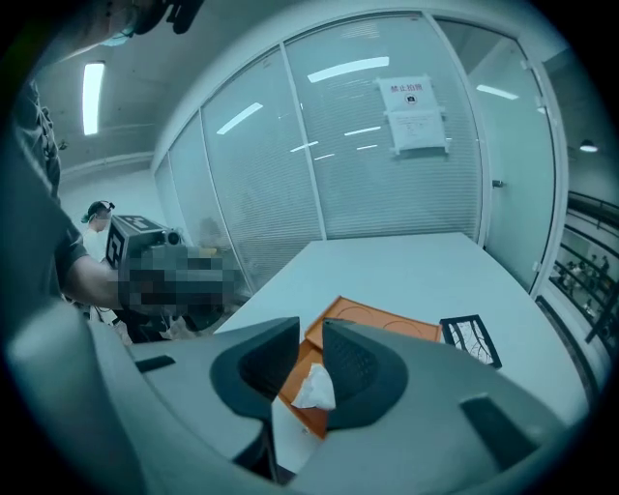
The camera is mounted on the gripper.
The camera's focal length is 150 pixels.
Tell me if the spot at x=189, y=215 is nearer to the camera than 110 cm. No
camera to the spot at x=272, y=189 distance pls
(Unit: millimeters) 1093 mm
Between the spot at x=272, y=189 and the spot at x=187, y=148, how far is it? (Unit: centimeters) 146.8 cm
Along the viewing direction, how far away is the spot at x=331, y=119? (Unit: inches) 29.4 in
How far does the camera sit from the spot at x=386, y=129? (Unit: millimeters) 660 mm
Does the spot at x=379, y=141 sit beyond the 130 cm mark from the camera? No
